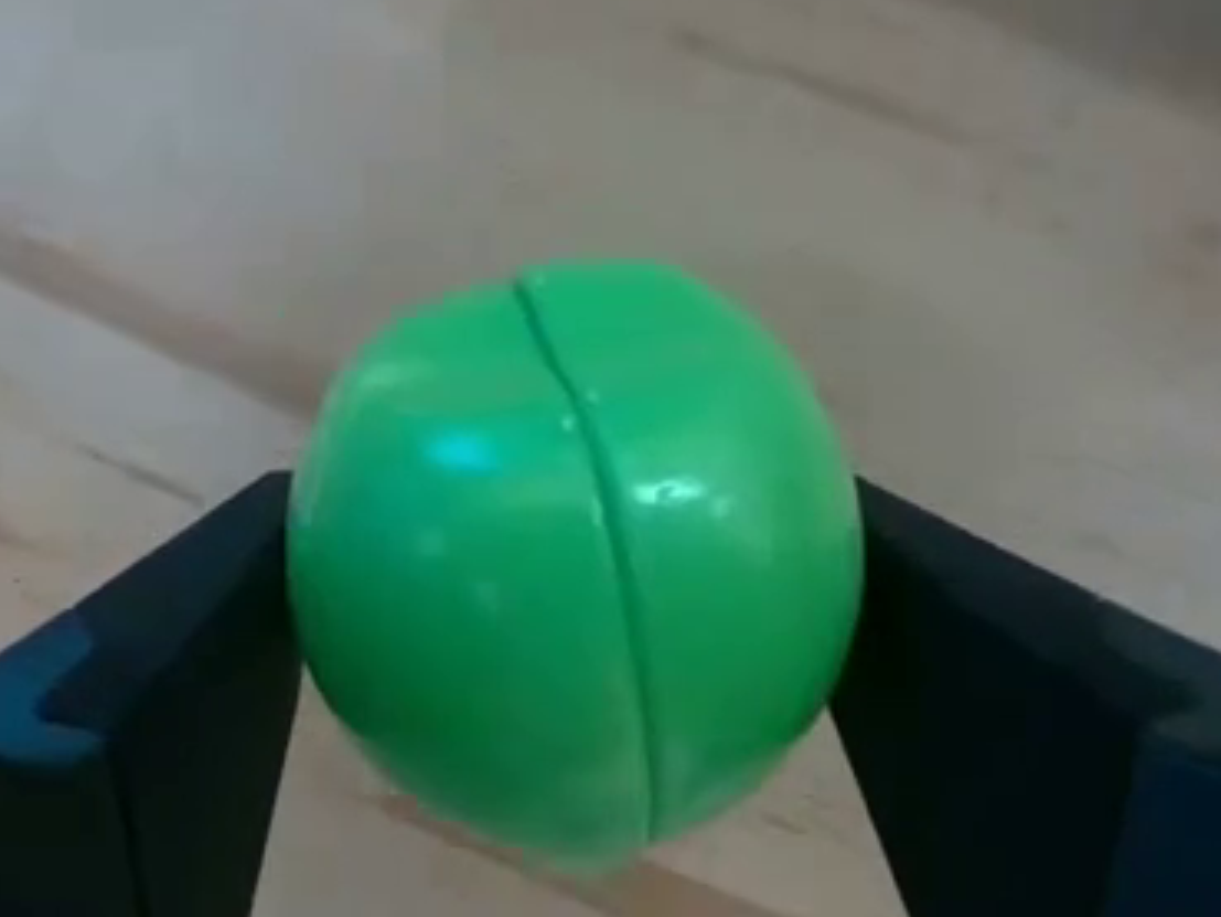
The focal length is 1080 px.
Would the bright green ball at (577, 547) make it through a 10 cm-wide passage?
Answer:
yes
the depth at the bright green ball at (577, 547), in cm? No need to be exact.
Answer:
From the viewpoint of this photo, the bright green ball at (577, 547) is 8 cm away.
